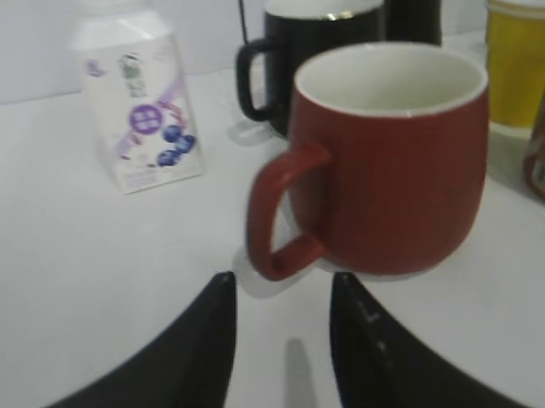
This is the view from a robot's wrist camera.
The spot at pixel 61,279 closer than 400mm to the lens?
Yep

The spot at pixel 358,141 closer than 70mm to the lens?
Nope

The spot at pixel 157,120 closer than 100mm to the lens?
Nope

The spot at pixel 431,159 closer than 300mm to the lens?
Yep

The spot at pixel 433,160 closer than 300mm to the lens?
Yep

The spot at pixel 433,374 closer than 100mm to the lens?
Yep

